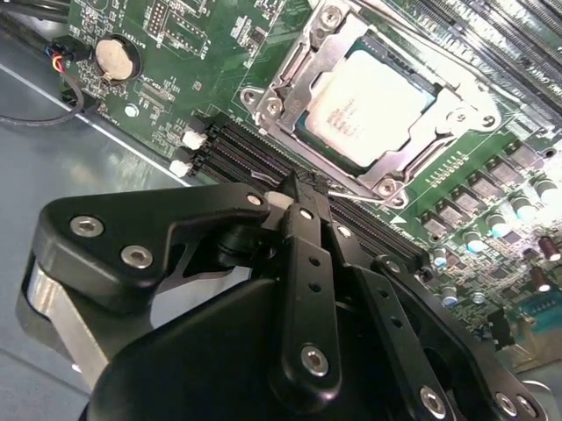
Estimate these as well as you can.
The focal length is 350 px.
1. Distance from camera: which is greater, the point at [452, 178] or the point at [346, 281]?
The point at [452, 178].
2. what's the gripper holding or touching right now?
its fingertips are at the black memory slots on the board, and it doesn't clearly seem to be holding anything.
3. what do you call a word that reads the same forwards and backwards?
it's called a palindrome, like 'level'.
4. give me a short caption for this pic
robot gripper working over a green motherboard
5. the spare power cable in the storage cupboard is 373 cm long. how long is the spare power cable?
373 cm
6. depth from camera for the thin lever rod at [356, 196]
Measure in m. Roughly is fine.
Approximately 0.19 m.
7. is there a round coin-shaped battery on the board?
yes, near the top left
